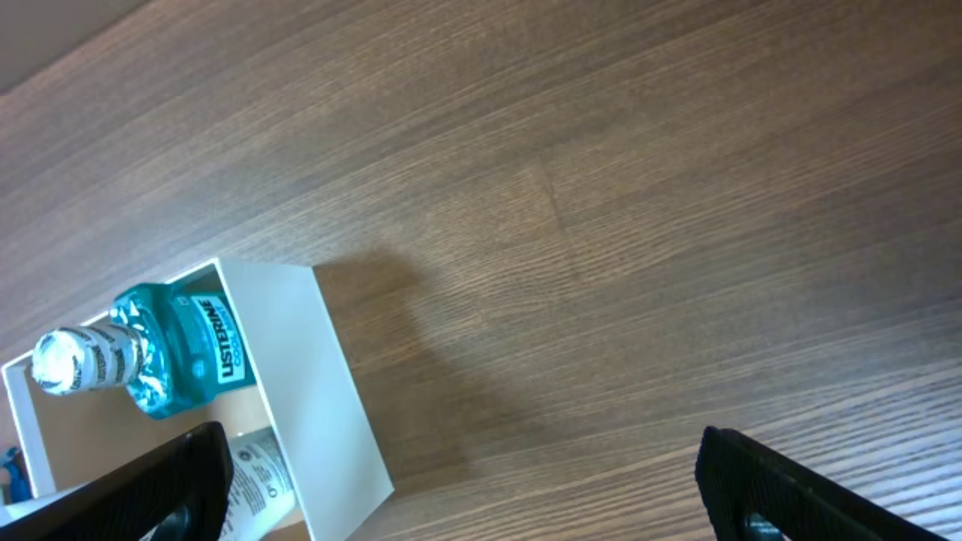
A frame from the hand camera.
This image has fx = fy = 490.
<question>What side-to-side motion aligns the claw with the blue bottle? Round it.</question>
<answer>left 7 in</answer>
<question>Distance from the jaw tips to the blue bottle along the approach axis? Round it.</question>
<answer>around 6 in</answer>
